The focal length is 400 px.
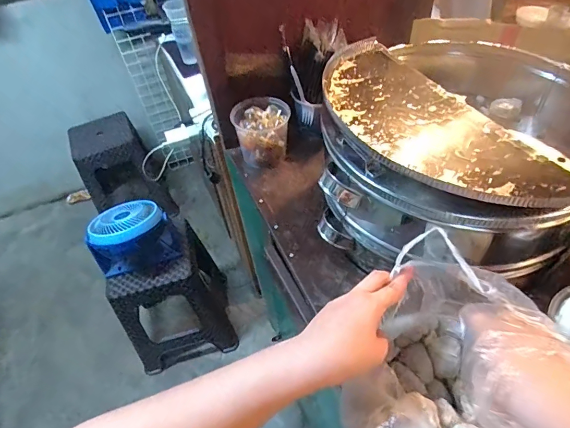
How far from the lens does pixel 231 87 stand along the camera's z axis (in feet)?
2.635

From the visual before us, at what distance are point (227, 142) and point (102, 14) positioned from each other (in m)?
1.189

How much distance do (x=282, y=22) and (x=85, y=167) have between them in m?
1.395

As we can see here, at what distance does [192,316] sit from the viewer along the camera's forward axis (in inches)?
56.37

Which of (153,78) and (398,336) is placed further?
(153,78)

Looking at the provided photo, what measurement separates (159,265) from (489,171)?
1.045m

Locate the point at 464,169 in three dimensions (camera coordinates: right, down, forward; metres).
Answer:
(0.209, -0.052, 0.463)

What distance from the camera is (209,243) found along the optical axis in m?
1.919

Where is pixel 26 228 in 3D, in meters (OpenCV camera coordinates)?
(-1.488, 0.083, 2.288)

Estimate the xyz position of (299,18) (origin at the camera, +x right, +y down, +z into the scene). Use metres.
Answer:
(0.028, -0.388, 0.791)

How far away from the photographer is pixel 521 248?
53.4cm

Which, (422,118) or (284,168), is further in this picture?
(284,168)

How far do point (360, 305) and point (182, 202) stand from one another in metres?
1.988

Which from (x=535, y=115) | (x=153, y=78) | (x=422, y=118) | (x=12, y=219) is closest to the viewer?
(x=422, y=118)

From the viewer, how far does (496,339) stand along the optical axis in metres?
0.350

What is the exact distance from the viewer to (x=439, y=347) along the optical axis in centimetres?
45.4

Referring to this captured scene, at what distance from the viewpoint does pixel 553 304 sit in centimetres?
49.7

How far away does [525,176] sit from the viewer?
46.0cm

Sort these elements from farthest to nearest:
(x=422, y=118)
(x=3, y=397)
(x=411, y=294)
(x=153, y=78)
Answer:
(x=153, y=78)
(x=3, y=397)
(x=422, y=118)
(x=411, y=294)

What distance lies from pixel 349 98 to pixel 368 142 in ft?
0.351

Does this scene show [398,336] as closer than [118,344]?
Yes

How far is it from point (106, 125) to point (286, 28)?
1.266m

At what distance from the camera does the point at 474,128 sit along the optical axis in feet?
1.709
